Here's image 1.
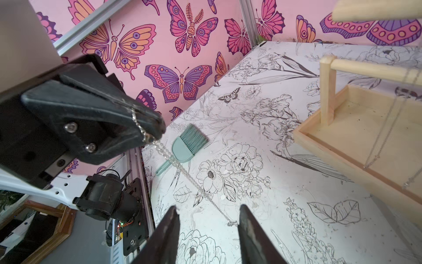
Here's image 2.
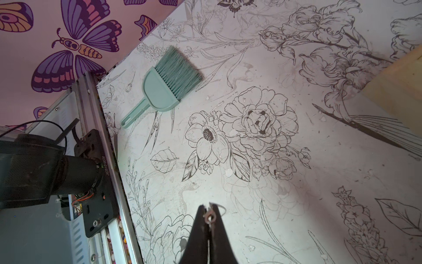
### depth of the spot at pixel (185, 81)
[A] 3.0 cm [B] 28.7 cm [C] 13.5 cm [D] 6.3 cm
B

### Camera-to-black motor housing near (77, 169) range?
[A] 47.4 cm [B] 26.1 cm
B

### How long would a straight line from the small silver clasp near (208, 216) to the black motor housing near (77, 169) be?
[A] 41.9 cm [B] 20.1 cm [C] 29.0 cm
C

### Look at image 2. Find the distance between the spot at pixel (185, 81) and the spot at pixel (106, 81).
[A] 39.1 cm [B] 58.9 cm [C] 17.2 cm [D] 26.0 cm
D

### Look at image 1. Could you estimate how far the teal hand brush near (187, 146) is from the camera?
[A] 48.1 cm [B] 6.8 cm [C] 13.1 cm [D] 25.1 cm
A

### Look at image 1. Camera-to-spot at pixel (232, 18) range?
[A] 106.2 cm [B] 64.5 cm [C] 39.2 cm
B

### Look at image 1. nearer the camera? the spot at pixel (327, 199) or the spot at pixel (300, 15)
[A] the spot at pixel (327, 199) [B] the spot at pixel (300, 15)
A

